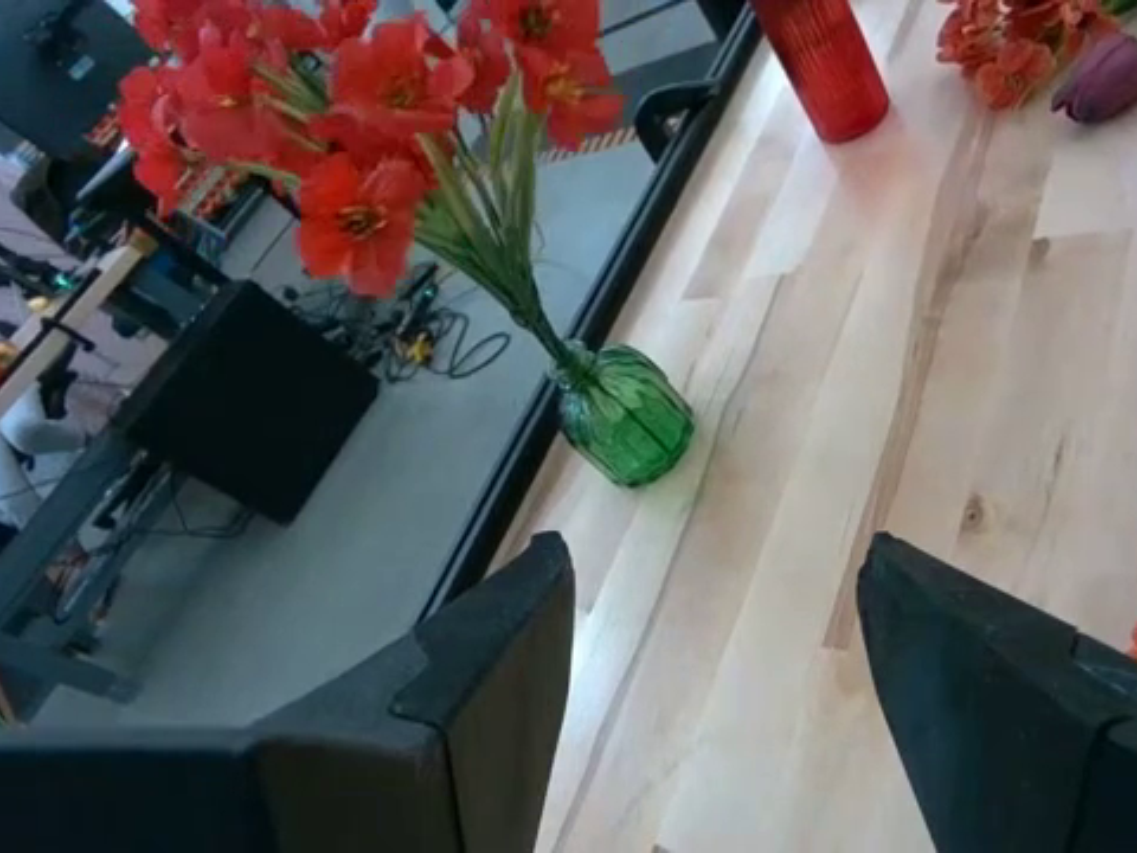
Were the wrist camera rolled upside down about its lens axis, would the bloom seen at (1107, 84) show up to the right or left of the green vase seen at (628, 422)?
[A] right [B] left
Answer:
B
Looking at a see-through print of this image from the printed side, is the bloom to the right or left of the red vase seen at (823, 79)?
[A] right [B] left
Answer:
A
If a banner gradually covered the image from the top down, which of the orange flower seen at (1012, 74) or the red flower seen at (361, 202) would be hidden first?
[A] the orange flower [B] the red flower
Answer:
A
Viewing this image upside down (turned, not mirrored), which side of the orange flower seen at (1012, 74) is the green vase seen at (628, 422) on, left or right?
[A] left [B] right
Answer:
B
Moving straight at a fixed speed, which of the red flower seen at (361, 202) or the orange flower seen at (1012, 74) would take the camera fewer seconds to touch?
[A] the red flower [B] the orange flower
Answer:
A
When passing the red flower seen at (361, 202) over to the orange flower seen at (1012, 74), does the object travel leftward in the photo?
[A] no [B] yes
Answer:
A
